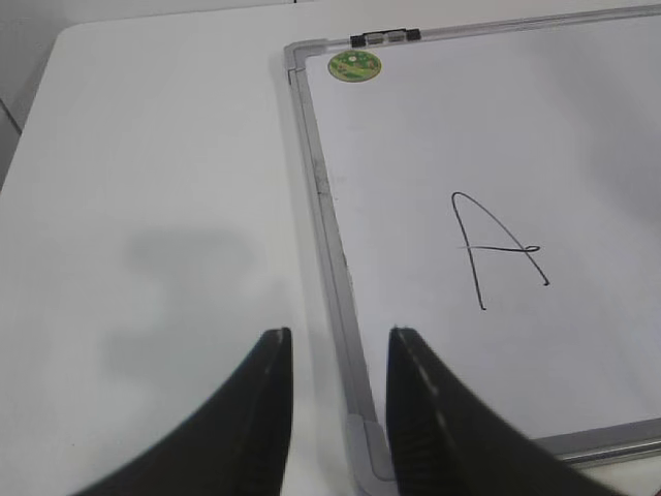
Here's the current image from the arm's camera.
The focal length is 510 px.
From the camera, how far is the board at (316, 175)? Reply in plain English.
44.3cm, roughly.
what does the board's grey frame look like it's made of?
Metal, with plastic corners.
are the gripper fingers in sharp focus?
No, they're blurry.
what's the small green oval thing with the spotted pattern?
It looks like a flat green sticker or magnet with small light-coloured spots.
